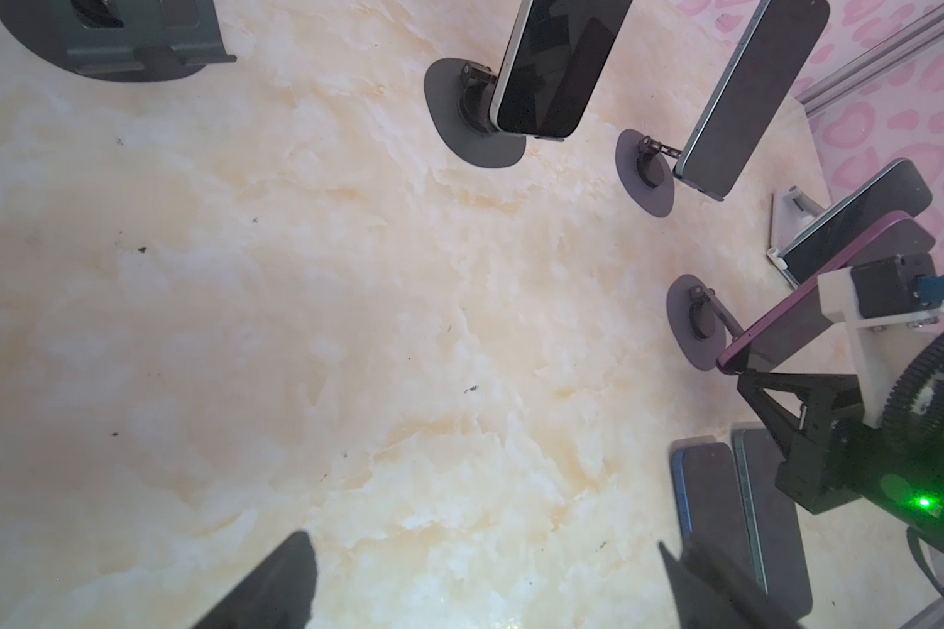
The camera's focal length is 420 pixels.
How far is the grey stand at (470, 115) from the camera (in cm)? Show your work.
Actual span ≈ 8.3 cm
Endpoints: (443, 59), (497, 168)
Span in pixels = √((497 - 443)² + (168 - 59)²) = 122 px
Distance = focal length × actual span / span in pixels = 420 × 8.3 / 122 = 28.6 cm
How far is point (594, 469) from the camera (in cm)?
28.8
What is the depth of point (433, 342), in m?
0.247
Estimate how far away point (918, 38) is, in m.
0.629
